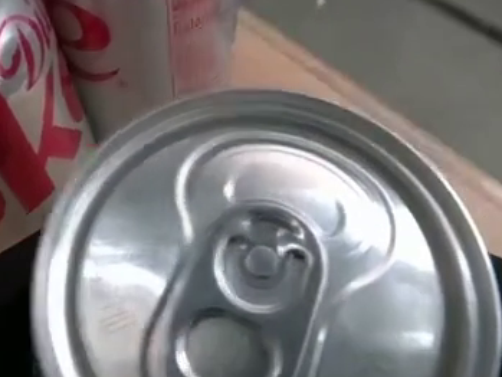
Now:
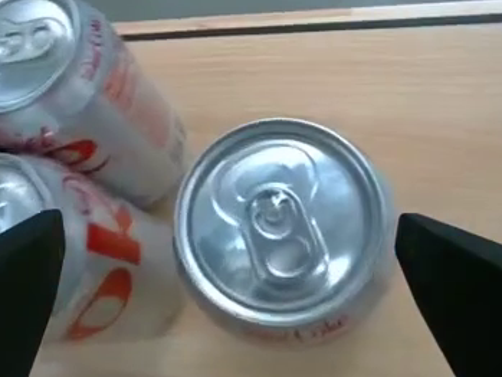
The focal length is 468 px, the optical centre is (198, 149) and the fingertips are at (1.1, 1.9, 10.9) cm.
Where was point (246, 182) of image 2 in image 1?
[260, 178]
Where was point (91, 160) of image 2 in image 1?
[92, 56]
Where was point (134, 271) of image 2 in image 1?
[12, 211]
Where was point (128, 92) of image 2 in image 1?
[199, 15]
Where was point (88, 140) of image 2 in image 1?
[106, 26]
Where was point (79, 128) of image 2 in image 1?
out of view
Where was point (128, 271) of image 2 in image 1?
[4, 203]
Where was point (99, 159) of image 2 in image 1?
[104, 66]
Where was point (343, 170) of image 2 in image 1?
[436, 294]
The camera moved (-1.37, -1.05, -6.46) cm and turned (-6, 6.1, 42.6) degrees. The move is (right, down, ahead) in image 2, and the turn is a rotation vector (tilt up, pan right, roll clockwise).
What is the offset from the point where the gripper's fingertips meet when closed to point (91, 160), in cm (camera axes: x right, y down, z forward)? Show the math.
Match in image 1: (92, 56)
Lens distortion: small
Without the rotation = (92, 56) rotated by (6, -6.1, -42.6) degrees = (-15, 125)
Parallax in x = -15 − 91 = -106 px
Pixels from centre = -15 − 198 = -213 px
Depth = (focal length × move right − pixels from centre × move ahead) ÷ parallax = (468 × (-1.37) − (-213) × (-6.46)) ÷ (-106) = (-641.16 − 1375.98) ÷ (-106) = -2017.14 ÷ (-106) = 19.0 cm
Right of the camera = (x − centre x) × depth ÷ focal length = (91 − 198) × 19.0 ÷ 468 = -4.3 cm
Down from the camera = (y − centre y) × depth ÷ focal length = (160 − 149) × 19.0 ÷ 468 = 0.4 cm
Offset = (right, down, depth) − fingertips = (-4.3, 0.4, 19.0) − (1.1, 1.9, 10.9) = (-5.4, -1.5, 8.1) cm
Would the fingertips close on that exact spot? no
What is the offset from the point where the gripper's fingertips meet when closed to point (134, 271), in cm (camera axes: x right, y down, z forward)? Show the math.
Match in image 1: (12, 211)
Lens distortion: small
Without the rotation = (12, 211) rotated by (6, -6.1, -42.6) degrees = (38, 296)
Parallax in x = 38 − 134 = -96 px
Pixels from centre = 38 − 198 = -160 px
Depth = (focal length × move right − pixels from centre × move ahead) ÷ parallax = (468 × (-1.37) − (-160) × (-6.46)) ÷ (-96) = (-641.16 − 1033.6) ÷ (-96) = -1674.76 ÷ (-96) = 17.4 cm
Right of the camera = (x − centre x) × depth ÷ focal length = (134 − 198) × 17.4 ÷ 468 = -2.4 cm
Down from the camera = (y − centre y) × depth ÷ focal length = (271 − 149) × 17.4 ÷ 468 = 4.5 cm
Offset = (right, down, depth) − fingertips = (-2.4, 4.5, 17.4) − (1.1, 1.9, 10.9) = (-3.5, 2.6, 6.5) cm
Would the fingertips close on that exact spot? no
